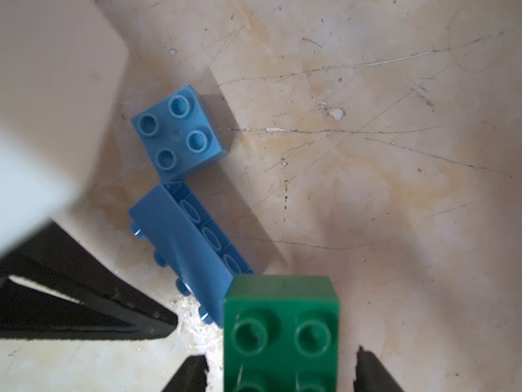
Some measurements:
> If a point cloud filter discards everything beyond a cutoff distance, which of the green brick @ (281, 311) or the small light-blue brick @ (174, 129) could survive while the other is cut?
The green brick.
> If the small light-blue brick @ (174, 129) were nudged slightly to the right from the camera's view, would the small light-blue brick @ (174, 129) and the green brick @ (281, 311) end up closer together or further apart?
Closer together.
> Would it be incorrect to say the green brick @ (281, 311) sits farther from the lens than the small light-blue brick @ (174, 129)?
Yes.
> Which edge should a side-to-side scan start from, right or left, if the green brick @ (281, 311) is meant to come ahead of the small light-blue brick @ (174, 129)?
Right.
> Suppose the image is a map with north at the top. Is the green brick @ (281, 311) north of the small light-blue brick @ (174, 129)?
No.
